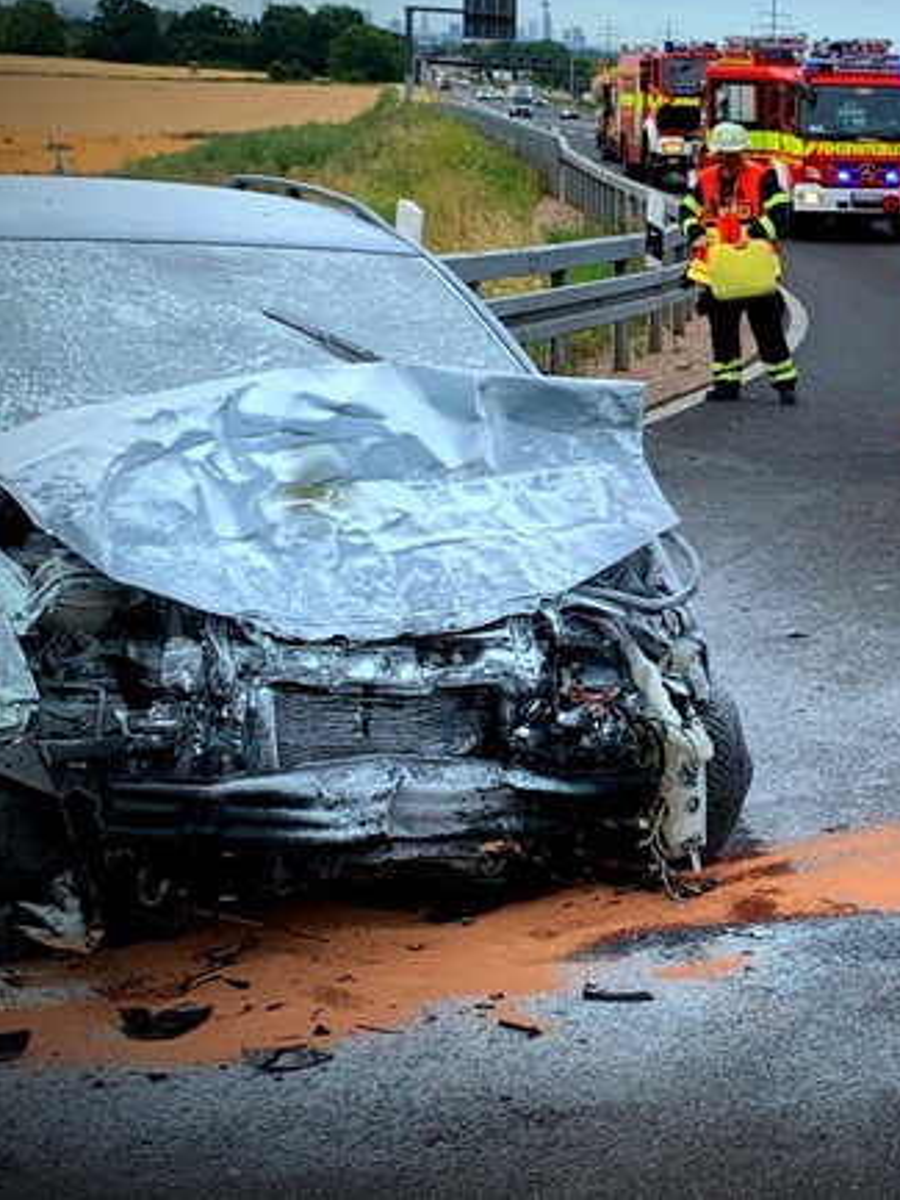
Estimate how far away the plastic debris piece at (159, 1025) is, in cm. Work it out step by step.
Opposite edges: (119, 1020), (210, 1017)
True size ≈ 19.6 cm
Apparent size = √((210 − 119)² + (1020 − 1017)²) = 91 px
Focal length ≈ 2140 px
Distance from the camera = focal length × true size ÷ apparent size = 2140 × 19.6 ÷ 91 = 460.9 cm
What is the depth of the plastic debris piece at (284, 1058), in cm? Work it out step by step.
Opposite edges: (246, 1063), (333, 1056)
True size ≈ 18.0 cm
Apparent size = √((333 − 246)² + (1063 − 1056)²) = 87 px
Distance from the camera = focal length × true size ÷ apparent size = 2140 × 18.0 ÷ 87 = 442.8 cm
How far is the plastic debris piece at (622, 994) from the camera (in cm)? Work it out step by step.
Opposite edges: (581, 991), (653, 999)
True size ≈ 16.2 cm
Apparent size = √((653 − 581)² + (999 − 991)²) = 72 px
Distance from the camera = focal length × true size ÷ apparent size = 2140 × 16.2 ÷ 72 = 481.5 cm
